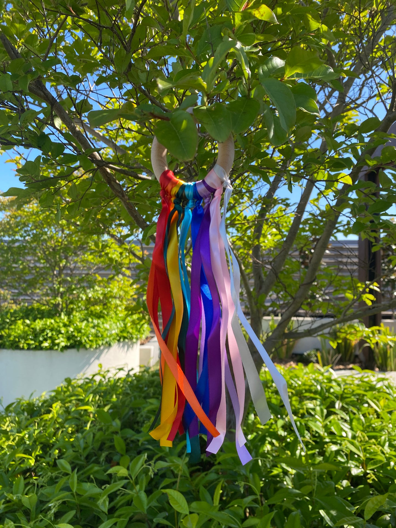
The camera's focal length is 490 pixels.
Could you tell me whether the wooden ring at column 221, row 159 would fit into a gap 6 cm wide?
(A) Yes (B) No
B
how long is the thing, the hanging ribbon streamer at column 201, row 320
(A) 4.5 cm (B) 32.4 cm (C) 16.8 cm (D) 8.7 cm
B
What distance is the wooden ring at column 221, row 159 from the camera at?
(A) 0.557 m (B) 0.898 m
A
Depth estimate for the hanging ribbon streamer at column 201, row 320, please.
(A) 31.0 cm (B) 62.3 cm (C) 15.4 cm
B
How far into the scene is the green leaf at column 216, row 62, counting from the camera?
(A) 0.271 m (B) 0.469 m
B
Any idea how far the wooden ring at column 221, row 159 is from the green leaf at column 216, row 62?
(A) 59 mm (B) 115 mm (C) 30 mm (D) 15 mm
B
